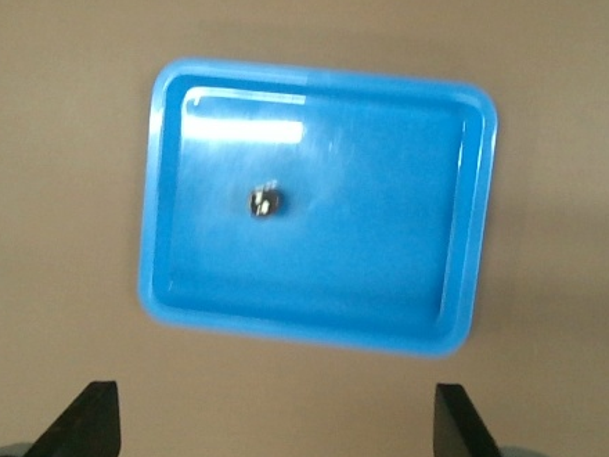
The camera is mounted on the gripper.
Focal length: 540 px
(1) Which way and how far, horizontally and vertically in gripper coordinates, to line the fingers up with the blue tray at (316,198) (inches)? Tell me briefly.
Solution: Shift 0.6in right and 1.6in up.
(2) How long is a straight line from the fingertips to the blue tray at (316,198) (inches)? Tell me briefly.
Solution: Measured from the fingertips, the blue tray is 15.4in away.
